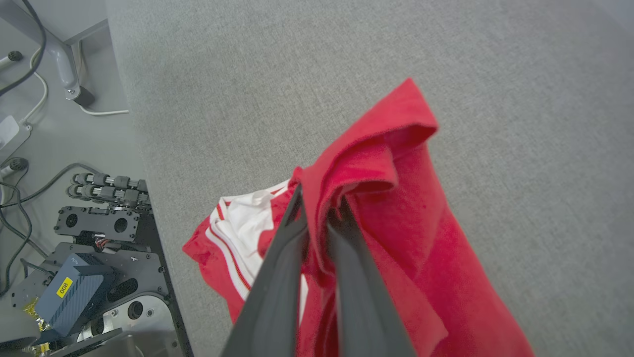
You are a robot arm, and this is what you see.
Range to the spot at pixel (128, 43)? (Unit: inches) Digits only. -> 10.6
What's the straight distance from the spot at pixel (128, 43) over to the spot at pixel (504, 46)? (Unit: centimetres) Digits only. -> 39.3
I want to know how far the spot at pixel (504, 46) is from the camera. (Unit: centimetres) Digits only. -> 20.8
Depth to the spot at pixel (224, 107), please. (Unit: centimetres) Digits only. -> 22.0
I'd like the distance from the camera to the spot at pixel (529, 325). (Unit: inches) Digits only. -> 5.7
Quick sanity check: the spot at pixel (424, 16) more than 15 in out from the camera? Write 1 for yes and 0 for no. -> 0
